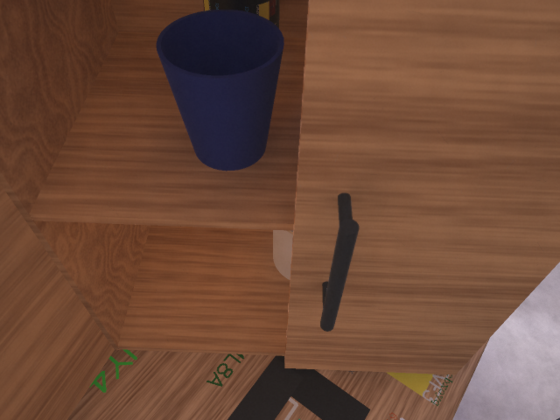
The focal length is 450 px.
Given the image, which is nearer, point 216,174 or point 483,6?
point 483,6

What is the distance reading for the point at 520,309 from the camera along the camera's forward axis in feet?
4.98

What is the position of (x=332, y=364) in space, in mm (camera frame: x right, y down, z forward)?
(57, 168, 491)

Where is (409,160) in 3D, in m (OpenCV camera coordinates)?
(0.071, -0.027, 0.249)

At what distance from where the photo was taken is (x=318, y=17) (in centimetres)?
18.8

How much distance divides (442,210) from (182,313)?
359 mm

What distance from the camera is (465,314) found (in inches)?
15.33

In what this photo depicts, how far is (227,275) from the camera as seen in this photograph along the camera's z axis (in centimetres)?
57.3

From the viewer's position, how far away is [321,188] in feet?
0.89

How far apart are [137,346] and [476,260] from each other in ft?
1.23

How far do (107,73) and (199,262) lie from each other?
0.26 meters

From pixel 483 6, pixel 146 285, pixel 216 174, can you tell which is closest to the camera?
pixel 483 6

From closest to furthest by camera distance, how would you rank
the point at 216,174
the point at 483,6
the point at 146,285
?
the point at 483,6
the point at 216,174
the point at 146,285

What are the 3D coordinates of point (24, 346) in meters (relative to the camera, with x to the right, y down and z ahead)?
(-0.209, 0.111, 0.370)

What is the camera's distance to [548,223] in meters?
0.29

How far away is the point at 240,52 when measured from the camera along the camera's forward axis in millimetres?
345

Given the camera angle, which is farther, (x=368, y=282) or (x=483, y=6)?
(x=368, y=282)

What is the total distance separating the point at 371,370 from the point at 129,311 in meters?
0.29

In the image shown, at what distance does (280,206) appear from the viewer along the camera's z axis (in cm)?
33.2

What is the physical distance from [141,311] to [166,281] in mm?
48

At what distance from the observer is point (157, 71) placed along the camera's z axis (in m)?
0.44

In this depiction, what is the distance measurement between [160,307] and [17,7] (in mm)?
351
